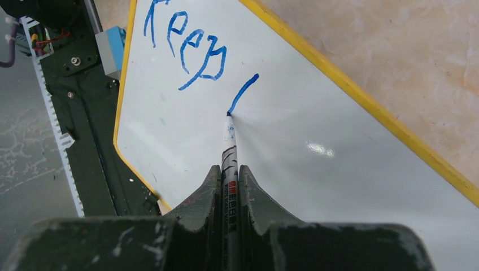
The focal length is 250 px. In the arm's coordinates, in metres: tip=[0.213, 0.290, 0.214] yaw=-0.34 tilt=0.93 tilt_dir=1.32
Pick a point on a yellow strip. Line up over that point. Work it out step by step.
Yellow strip: at (456, 179)
Going straight down, the gripper lands at: (253, 159)
Gap right in the image ≈ 0.120 m
Gap up in the image ≈ -0.003 m
Image right, in the arm's axes = (cos(yaw), sin(yaw)) = (cos(-0.34), sin(-0.34)) = (0.943, -0.333)
Image up, in the arm's axes = (-sin(yaw), cos(yaw)) = (0.333, 0.943)
Move = gap right × image right + gap up × image up = 0.120 × (0.943, -0.333) + (-0.003) × (0.333, 0.943) = (0.112, -0.043) m
Goal = tip + move = (0.213, 0.290) + (0.112, -0.043) = (0.325, 0.247) m
Length of the move = √(0.112² + (-0.043)²) = 0.120 m
Lined up already (within 0.02 m)? 0.120 ≥ 0.02, so no
